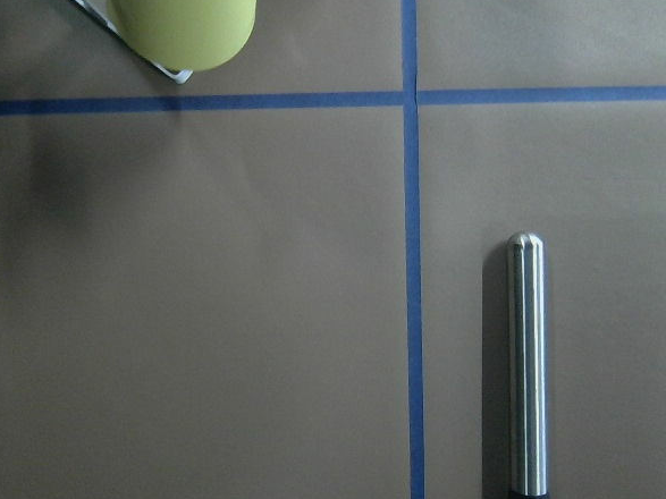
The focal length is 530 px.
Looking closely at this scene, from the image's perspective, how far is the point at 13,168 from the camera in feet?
1.136

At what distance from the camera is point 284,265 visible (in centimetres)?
35.6

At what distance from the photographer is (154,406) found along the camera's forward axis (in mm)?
355

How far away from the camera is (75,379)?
35.2 cm

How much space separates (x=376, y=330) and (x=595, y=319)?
151mm

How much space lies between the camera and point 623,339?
367 millimetres

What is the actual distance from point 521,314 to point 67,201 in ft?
1.022

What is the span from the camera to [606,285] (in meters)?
0.366

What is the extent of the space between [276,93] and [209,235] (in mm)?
105

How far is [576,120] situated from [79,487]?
16.56 inches

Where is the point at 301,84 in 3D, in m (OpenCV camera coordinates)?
(-0.021, -0.110, 0.353)

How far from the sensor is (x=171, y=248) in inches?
13.88

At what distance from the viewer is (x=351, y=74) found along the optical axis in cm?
35.4

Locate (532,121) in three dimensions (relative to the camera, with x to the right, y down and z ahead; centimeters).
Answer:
(13.4, -8.6, 36.0)

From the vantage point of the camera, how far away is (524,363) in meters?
0.354

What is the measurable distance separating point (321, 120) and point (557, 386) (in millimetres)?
243

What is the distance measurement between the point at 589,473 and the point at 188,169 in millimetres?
347

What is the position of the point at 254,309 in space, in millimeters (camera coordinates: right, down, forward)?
(-53, 40, 356)
